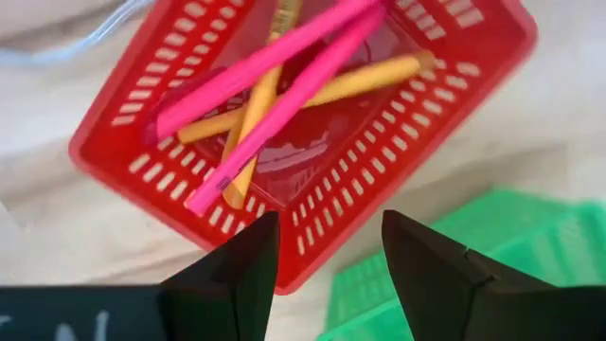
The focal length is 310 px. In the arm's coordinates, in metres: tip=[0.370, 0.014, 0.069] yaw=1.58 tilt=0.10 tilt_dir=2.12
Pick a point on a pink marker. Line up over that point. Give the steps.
Pink marker: pixel (237, 79)
Where the gripper would land: (311, 167)
Offset right in the picture ≈ -0.037 m
Offset up in the picture ≈ 0.050 m
Picture right, in the arm's axes = (cos(yaw), sin(yaw)) = (cos(1.58), sin(1.58)) = (-0.009, 1.000)
Picture up, in the arm's axes = (-sin(yaw), cos(yaw)) = (-1.000, -0.009)
Move = offset right × picture right + offset up × picture up = -0.037 × (-0.009, 1.000) + 0.050 × (-1.000, -0.009) = (-0.050, -0.037) m
Goal = tip + move = (0.370, 0.014) + (-0.050, -0.037) = (0.320, -0.023) m
Length of the move = √((-0.050)² + (-0.037)²) = 0.062 m
Lined up before moving (within 0.02 m)? 0.062 ≥ 0.02, so no
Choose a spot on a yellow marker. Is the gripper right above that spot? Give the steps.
Yellow marker: pixel (382, 74)
Where the gripper would land: (311, 167)
Offset right in the picture ≈ 0.033 m
Offset up in the picture ≈ 0.053 m
Picture right, in the arm's axes = (cos(yaw), sin(yaw)) = (cos(1.58), sin(1.58)) = (-0.009, 1.000)
Picture up, in the arm's axes = (-sin(yaw), cos(yaw)) = (-1.000, -0.009)
Move = offset right × picture right + offset up × picture up = 0.033 × (-0.009, 1.000) + 0.053 × (-1.000, -0.009) = (-0.053, 0.033) m
Goal = tip + move = (0.370, 0.014) + (-0.053, 0.033) = (0.317, 0.047) m
Length of the move = √((-0.053)² + 0.033²) = 0.062 m
Lined up (within 0.02 m)? 0.062 ≥ 0.02, so no
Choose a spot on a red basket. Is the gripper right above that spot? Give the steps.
Red basket: pixel (354, 143)
Where the gripper would land: (311, 167)
Offset right in the picture ≈ 0.024 m
Offset up in the picture ≈ 0.016 m
Picture right, in the arm's axes = (cos(yaw), sin(yaw)) = (cos(1.58), sin(1.58)) = (-0.009, 1.000)
Picture up, in the arm's axes = (-sin(yaw), cos(yaw)) = (-1.000, -0.009)
Move = offset right × picture right + offset up × picture up = 0.024 × (-0.009, 1.000) + 0.016 × (-1.000, -0.009) = (-0.016, 0.024) m
Goal = tip + move = (0.370, 0.014) + (-0.016, 0.024) = (0.354, 0.038) m
Length of the move = √((-0.016)² + 0.024²) = 0.029 m
Lined up (within 0.02 m)? 0.029 ≥ 0.02, so no
